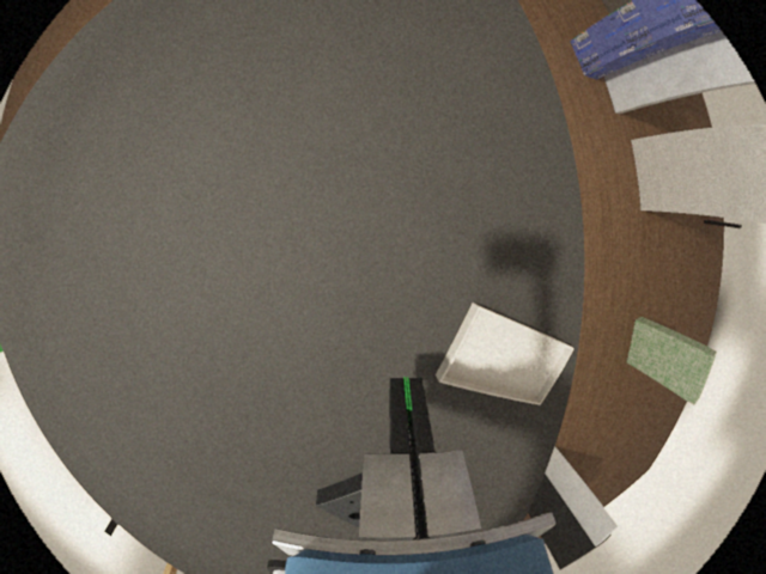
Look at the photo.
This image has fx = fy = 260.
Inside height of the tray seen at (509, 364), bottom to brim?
0.008 m

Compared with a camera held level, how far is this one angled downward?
76 deg

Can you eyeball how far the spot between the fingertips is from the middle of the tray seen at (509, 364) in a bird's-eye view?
0.091 m

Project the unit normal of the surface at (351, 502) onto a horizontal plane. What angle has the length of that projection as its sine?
0 deg

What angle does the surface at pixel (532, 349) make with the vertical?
90 deg

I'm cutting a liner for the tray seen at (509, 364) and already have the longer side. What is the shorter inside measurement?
0.055 m

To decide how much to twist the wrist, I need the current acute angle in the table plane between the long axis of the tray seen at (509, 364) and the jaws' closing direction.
22 deg

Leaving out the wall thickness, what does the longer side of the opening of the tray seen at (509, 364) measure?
0.107 m

